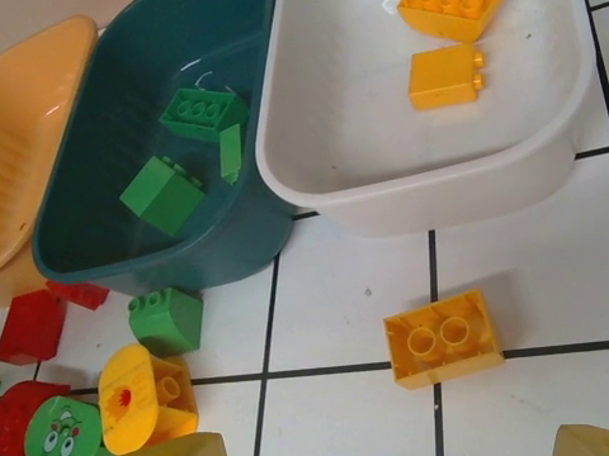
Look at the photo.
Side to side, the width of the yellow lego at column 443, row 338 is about 4.8cm.
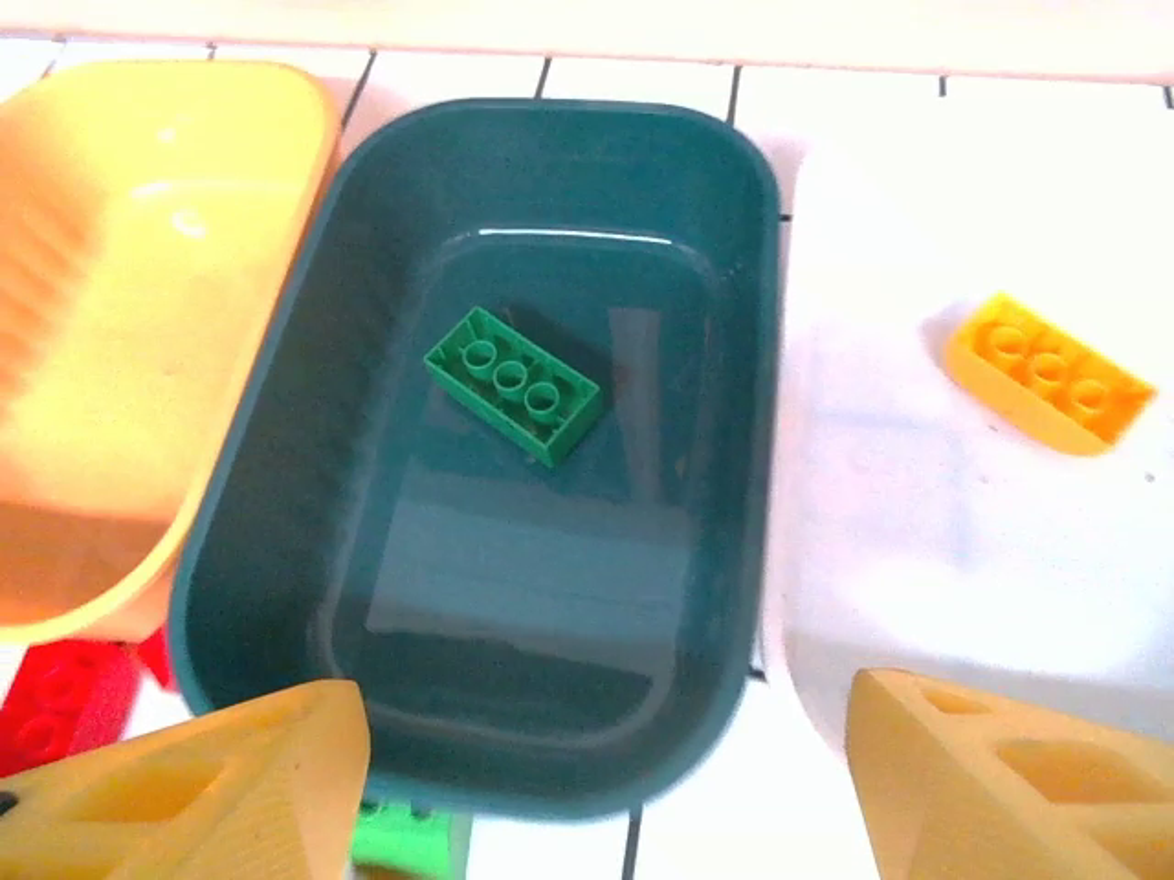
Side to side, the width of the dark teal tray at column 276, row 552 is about 16.5cm.
